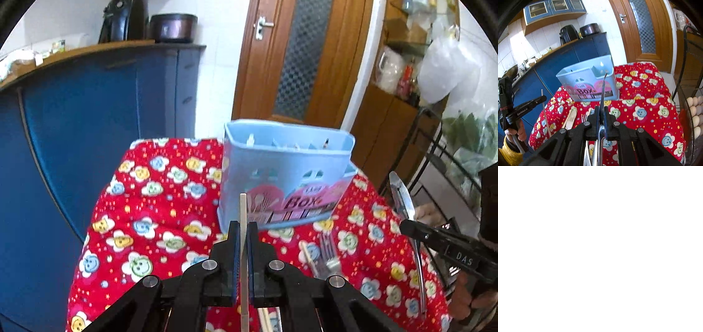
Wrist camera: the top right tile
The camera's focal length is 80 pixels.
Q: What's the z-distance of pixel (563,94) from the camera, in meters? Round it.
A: Its depth is about 0.40m.
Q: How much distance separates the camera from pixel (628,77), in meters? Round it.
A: Roughly 0.34m.
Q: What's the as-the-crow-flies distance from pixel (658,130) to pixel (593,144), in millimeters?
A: Around 165mm.
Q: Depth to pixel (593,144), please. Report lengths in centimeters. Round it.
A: About 16cm from the camera.
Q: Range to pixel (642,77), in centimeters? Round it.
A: It's about 30cm away.
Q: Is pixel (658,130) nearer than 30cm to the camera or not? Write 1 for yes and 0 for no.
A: 1
